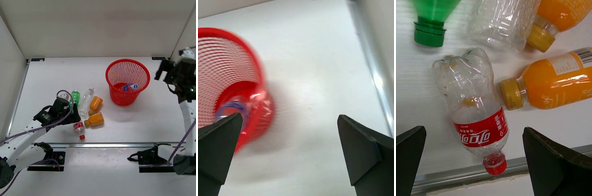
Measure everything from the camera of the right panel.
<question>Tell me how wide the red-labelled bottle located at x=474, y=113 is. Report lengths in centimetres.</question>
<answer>5.7 cm</answer>
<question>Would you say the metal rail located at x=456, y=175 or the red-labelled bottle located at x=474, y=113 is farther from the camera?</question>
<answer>the metal rail</answer>
